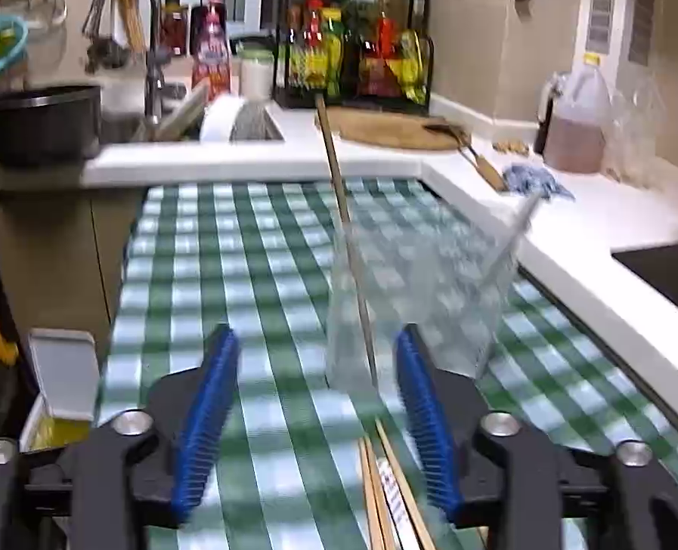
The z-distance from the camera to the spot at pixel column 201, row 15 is 41.6 inches.
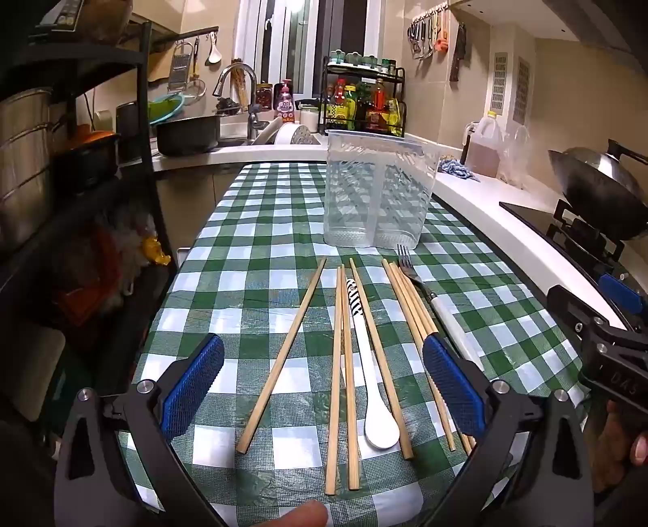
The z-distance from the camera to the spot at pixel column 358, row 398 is 6.6 inches.
